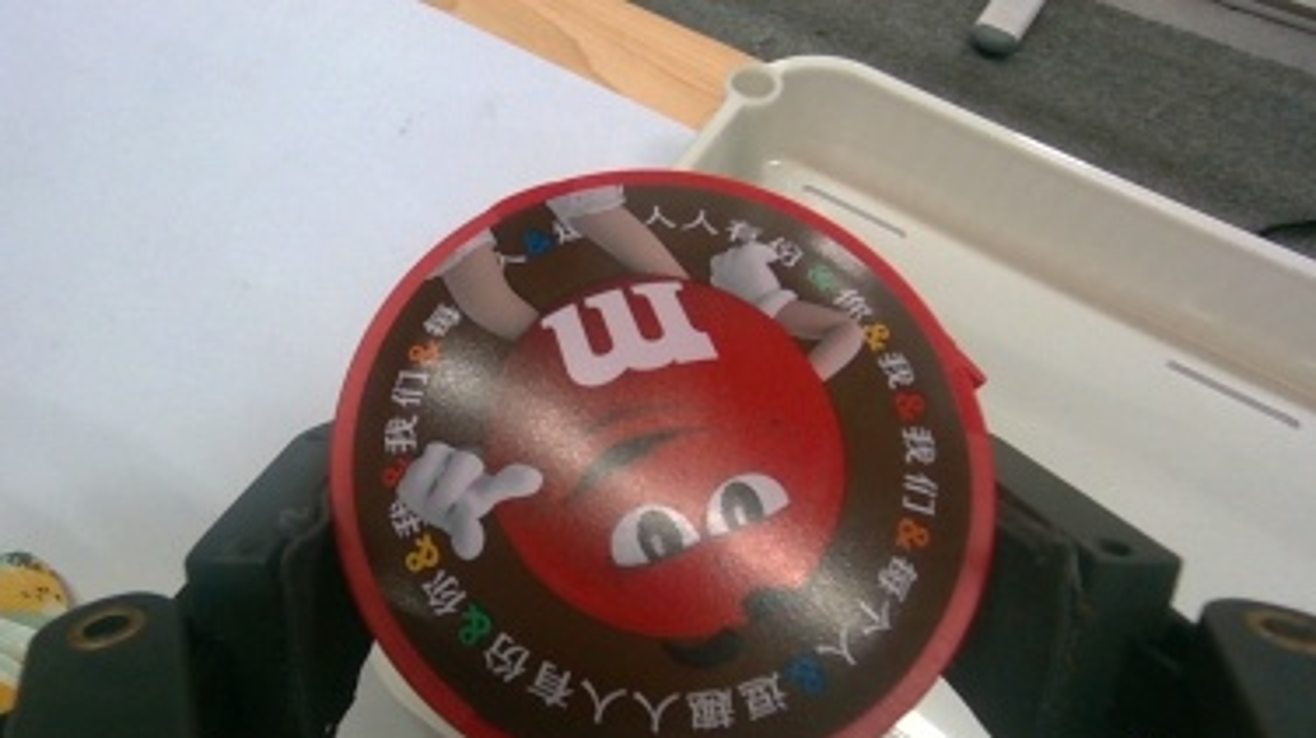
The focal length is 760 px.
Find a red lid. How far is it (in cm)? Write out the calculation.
Location: (663, 463)
Edges: (334, 487), (992, 487)
Span in pixels = 992 − 334 = 658 px
Physical span ≈ 6.5 cm
Distance = focal length × physical span / span in pixels = 760 × 6.5 / 658 = 7.5 cm
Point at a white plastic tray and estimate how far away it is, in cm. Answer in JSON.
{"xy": [1128, 313], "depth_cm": 22.0}
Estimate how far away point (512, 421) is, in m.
0.078
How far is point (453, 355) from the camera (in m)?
0.080
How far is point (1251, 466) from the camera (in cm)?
20.4
